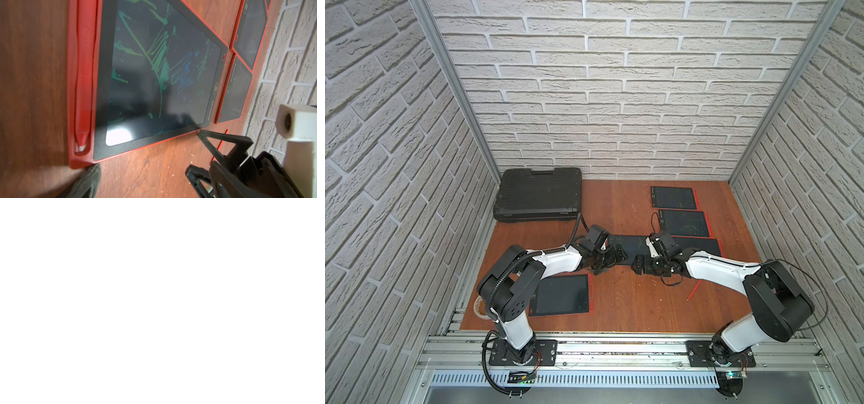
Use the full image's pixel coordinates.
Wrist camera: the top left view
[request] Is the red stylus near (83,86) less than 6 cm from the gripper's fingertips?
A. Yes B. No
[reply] B
